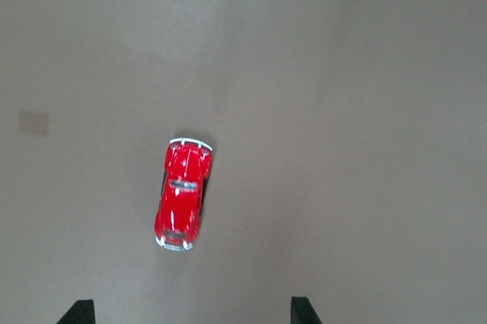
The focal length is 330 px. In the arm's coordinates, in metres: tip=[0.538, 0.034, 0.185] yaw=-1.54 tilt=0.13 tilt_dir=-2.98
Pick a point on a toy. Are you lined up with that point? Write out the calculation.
Toy: at (189, 156)
Going straight down, the gripper lands at: (202, 203)
Offset right in the image ≈ -0.010 m
Offset up in the image ≈ 0.049 m
Image right, in the arm's axes = (cos(yaw), sin(yaw)) = (cos(-1.54), sin(-1.54)) = (0.031, -1.000)
Image up, in the arm's axes = (-sin(yaw), cos(yaw)) = (1.000, 0.031)
Move = offset right × image right + offset up × image up = -0.010 × (0.031, -1.000) + 0.049 × (1.000, 0.031) = (0.049, 0.012) m
Goal = tip + move = (0.538, 0.034) + (0.049, 0.012) = (0.587, 0.046) m
Distance to move = √(0.049² + 0.012²) = 0.050 m
Lined up (within 0.02 m)? 0.050 ≥ 0.02, so no
